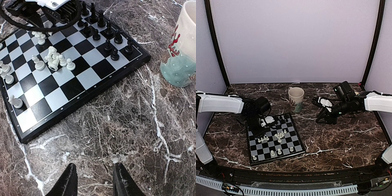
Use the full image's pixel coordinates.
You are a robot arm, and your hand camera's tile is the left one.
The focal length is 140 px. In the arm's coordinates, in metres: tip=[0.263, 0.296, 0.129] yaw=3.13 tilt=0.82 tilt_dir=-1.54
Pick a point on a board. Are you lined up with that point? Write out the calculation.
Board: pixel (90, 78)
Spot straight below the gripper: (98, 159)
Gap right in the image ≈ -0.013 m
Gap up in the image ≈ 0.132 m
Image right, in the arm's axes = (cos(yaw), sin(yaw)) = (cos(3.13), sin(3.13)) = (-1.000, 0.012)
Image up, in the arm's axes = (-sin(yaw), cos(yaw)) = (-0.012, -1.000)
Move = gap right * image right + gap up * image up = -0.013 * (-1.000, 0.012) + 0.132 * (-0.012, -1.000) = (0.011, -0.132) m
New position = tip + move = (0.263, 0.296) + (0.011, -0.132) = (0.274, 0.164) m
Distance to move = sqrt(0.011^2 + (-0.132)^2) = 0.132 m
Lined up (within 0.02 m)? 0.132 >= 0.02, so no
